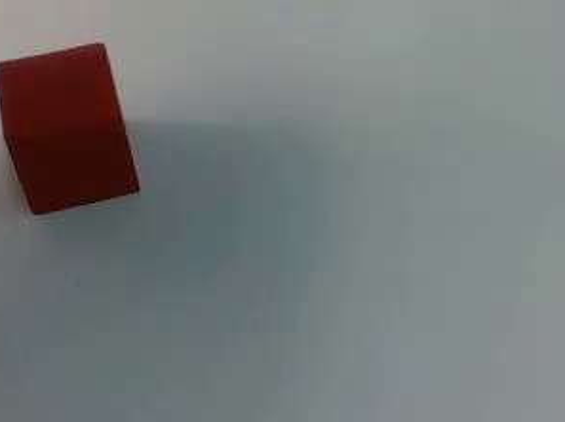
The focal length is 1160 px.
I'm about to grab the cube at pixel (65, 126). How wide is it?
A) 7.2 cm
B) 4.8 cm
B

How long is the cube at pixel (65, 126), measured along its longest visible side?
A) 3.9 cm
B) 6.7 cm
B

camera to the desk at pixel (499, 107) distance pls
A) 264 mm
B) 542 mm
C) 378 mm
B

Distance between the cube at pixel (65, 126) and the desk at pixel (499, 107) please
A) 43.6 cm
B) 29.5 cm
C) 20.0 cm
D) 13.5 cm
C

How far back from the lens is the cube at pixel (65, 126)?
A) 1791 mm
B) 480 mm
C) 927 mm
B

